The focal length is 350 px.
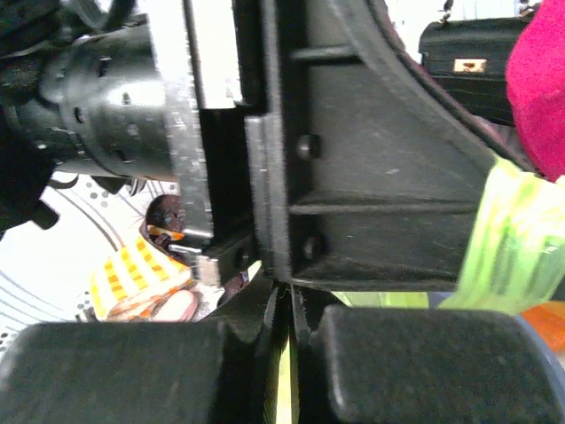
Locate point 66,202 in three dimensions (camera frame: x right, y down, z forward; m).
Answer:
(-0.418, -0.018, 0.663)

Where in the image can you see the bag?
(286, 389)

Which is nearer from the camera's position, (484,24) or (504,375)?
(504,375)

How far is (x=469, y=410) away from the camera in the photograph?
0.029 meters

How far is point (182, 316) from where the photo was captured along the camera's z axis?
0.684 meters

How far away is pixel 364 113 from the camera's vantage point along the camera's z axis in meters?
0.078

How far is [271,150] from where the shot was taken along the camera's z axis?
79 mm

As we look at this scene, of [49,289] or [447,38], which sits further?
[49,289]

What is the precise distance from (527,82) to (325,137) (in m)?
0.393

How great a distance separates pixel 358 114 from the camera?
0.258 ft

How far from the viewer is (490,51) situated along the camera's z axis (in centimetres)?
46.5

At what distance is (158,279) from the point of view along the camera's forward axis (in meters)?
0.667

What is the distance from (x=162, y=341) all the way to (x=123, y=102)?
9.5cm

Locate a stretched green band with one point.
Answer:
(513, 239)

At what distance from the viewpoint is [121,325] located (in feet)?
0.113

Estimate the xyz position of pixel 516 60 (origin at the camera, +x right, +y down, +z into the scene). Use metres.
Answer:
(0.252, -0.163, 0.367)

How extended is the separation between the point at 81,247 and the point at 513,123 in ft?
2.723

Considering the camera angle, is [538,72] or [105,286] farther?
[105,286]

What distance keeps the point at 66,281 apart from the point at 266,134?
815 mm
